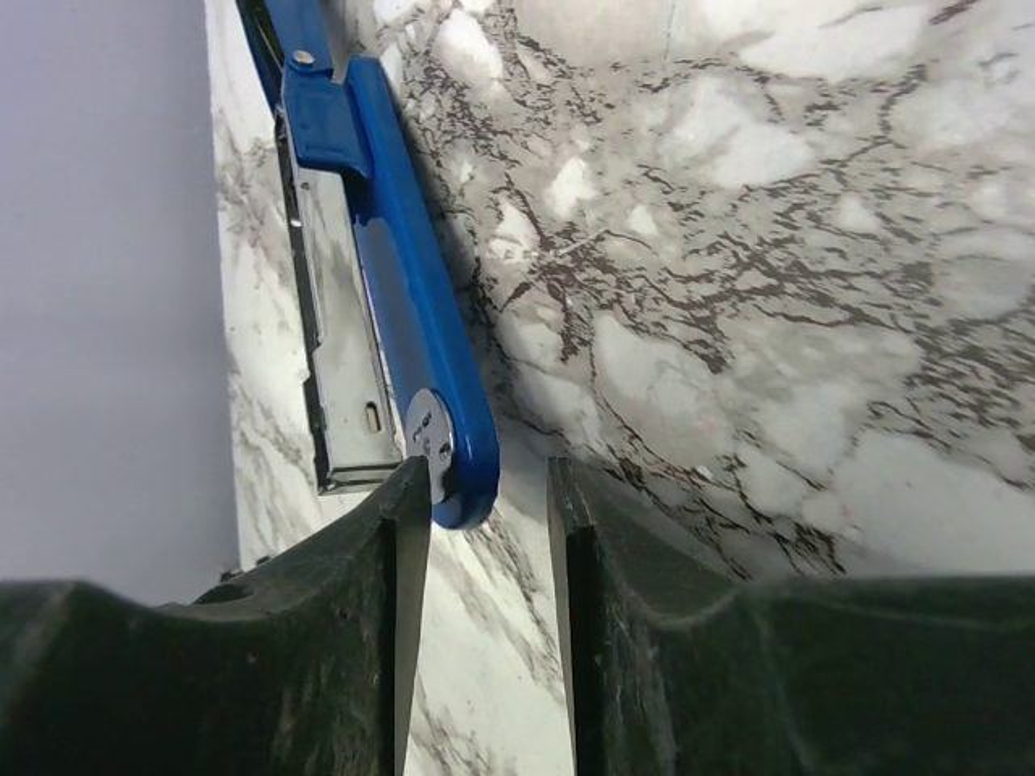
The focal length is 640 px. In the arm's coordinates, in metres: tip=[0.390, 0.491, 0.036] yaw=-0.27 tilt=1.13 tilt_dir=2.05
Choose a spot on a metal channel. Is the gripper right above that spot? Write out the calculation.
Metal channel: at (346, 392)
Spot straight below the gripper: (491, 469)
Error right in the picture ≈ -0.050 m
Error up in the picture ≈ 0.013 m
Picture right, in the arm's axes = (cos(yaw), sin(yaw)) = (cos(-0.27), sin(-0.27)) = (0.964, -0.267)
Picture up, in the arm's axes = (-sin(yaw), cos(yaw)) = (0.267, 0.964)
Move = error right * picture right + error up * picture up = -0.050 * (0.964, -0.267) + 0.013 * (0.267, 0.964) = (-0.045, 0.026) m
New position = tip + move = (0.390, 0.491) + (-0.045, 0.026) = (0.345, 0.517) m
Distance to move = sqrt((-0.045)^2 + 0.026^2) = 0.052 m
Lined up (within 0.02 m)? 0.052 >= 0.02, so no
